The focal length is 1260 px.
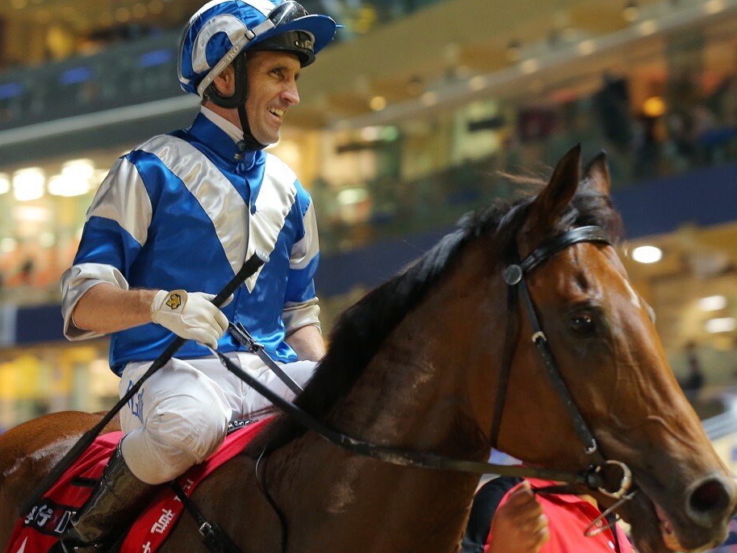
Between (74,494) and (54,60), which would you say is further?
(54,60)

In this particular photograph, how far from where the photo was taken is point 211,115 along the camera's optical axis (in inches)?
104

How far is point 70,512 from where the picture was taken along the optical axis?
267 centimetres

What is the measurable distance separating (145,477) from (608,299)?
959 millimetres

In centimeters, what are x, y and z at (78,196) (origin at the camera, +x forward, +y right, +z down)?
(2578, -593, -164)

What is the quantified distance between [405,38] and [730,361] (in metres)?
7.29

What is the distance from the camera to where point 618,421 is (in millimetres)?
1945

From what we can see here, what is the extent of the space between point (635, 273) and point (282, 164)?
562 inches

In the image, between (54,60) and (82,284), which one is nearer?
(82,284)

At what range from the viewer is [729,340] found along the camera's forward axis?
50.4 feet

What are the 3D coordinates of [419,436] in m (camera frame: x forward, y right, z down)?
(2.21, 0.09, 0.28)

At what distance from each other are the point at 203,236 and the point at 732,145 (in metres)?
10.8

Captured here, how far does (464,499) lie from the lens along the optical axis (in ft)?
7.27

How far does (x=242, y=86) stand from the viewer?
256 cm

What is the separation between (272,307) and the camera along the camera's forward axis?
2.67 metres

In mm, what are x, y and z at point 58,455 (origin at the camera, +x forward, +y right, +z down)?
(3002, -738, 427)

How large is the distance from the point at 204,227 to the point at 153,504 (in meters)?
0.56

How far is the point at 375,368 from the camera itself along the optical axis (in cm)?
231

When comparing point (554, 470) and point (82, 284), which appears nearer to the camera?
point (554, 470)

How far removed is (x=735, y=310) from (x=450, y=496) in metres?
14.5

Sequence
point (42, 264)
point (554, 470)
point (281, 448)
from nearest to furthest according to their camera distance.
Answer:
point (554, 470)
point (281, 448)
point (42, 264)

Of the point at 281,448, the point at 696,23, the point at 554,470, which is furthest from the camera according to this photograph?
the point at 696,23

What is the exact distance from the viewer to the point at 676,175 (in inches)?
522
